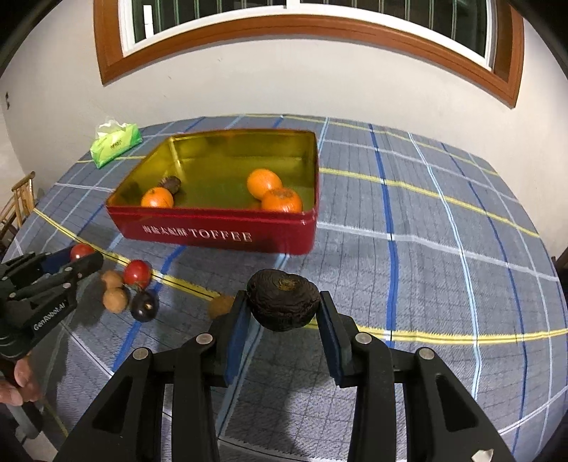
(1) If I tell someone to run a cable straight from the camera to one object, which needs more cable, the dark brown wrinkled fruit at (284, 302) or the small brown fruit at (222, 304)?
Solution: The small brown fruit
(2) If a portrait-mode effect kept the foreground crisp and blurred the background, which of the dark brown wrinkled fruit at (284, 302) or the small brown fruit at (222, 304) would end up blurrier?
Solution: The small brown fruit
